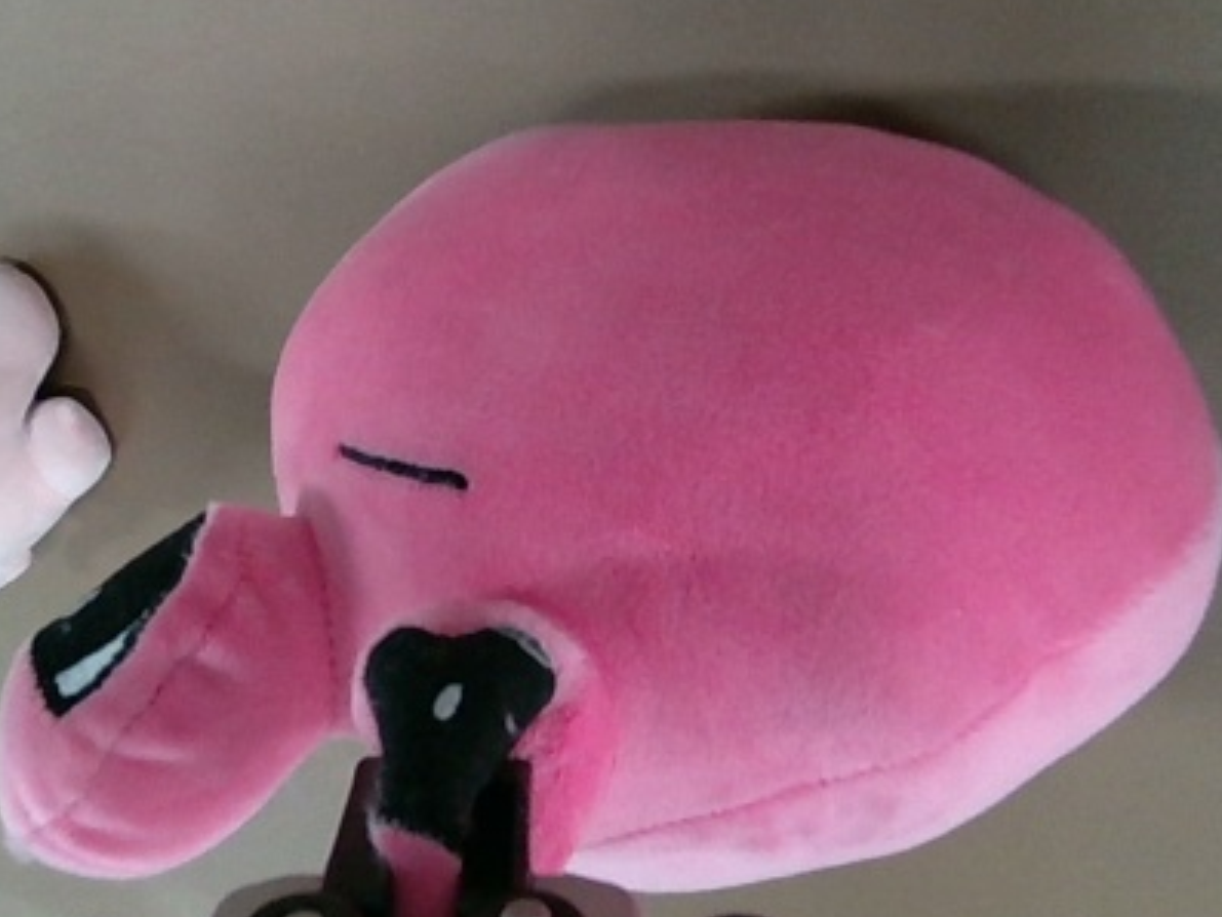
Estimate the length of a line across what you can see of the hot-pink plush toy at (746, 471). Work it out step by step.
Physical size ≈ 21.5 cm
Opposite edges: (53, 862), (1121, 260)
Size in the image = sqrt((1121 - 53)^2 + (862 - 260)^2) = 1226 px
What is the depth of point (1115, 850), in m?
0.34
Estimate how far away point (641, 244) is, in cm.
21.5
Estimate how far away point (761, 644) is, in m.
0.18
